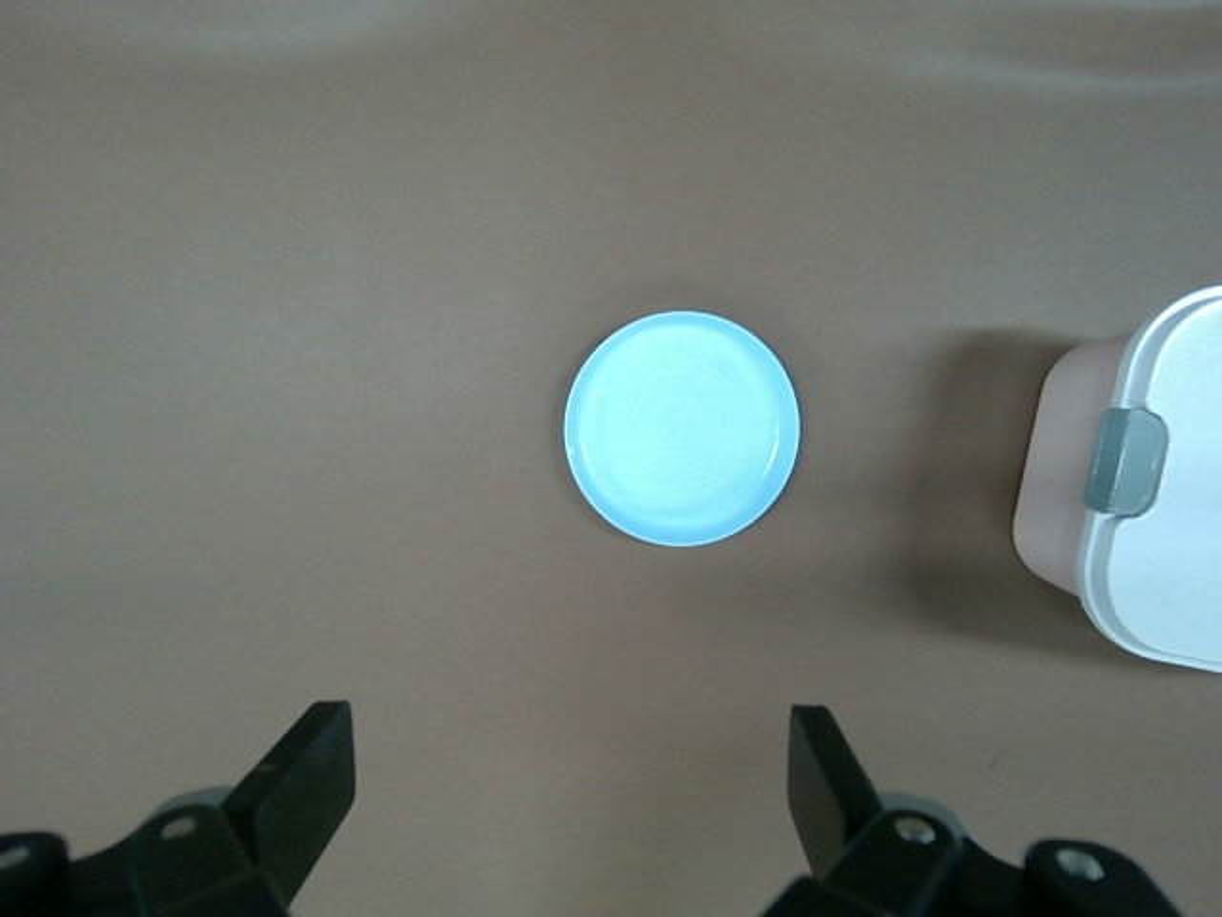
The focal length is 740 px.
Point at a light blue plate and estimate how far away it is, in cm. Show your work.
Position in the image: (680, 426)
Edges: (564, 428), (799, 428)
Size in pixels = 799 - 564 = 235 px
Actual size ≈ 18.7 cm
Distance from the camera = focal length × actual size / size in pixels = 740 × 18.7 / 235 = 58.9 cm
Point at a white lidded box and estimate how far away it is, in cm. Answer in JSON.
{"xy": [1165, 516], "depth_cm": 45.5}
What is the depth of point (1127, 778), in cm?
62.9
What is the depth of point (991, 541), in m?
0.612
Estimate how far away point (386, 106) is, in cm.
58.5
